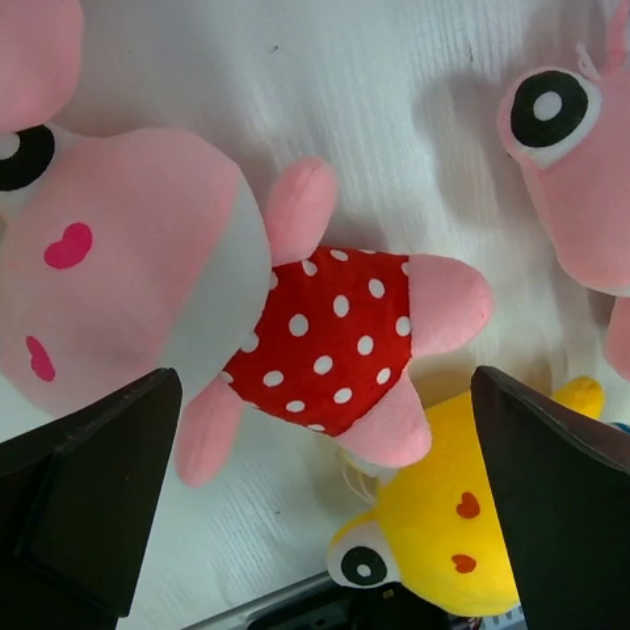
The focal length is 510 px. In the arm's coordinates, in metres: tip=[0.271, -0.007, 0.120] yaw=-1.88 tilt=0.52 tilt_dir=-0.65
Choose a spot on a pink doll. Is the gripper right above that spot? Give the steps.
Pink doll: at (621, 147)
Spot straight below the gripper: (300, 320)
Offset right in the picture ≈ 0.118 m
Offset up in the picture ≈ 0.060 m
Picture right, in the arm's axes = (cos(yaw), sin(yaw)) = (cos(-1.88), sin(-1.88)) = (-0.304, -0.953)
Picture up, in the arm's axes = (-sin(yaw), cos(yaw)) = (0.953, -0.304)
Move = offset right · picture right + offset up · picture up = 0.118 · (-0.304, -0.953) + 0.060 · (0.953, -0.304) = (0.021, -0.131) m
Target = tip + move = (0.271, -0.007) + (0.021, -0.131) = (0.292, -0.138) m
Distance to move = √(0.021² + (-0.131)²) = 0.133 m
Lined up (within 0.02 m)? 0.133 ≥ 0.02, so no
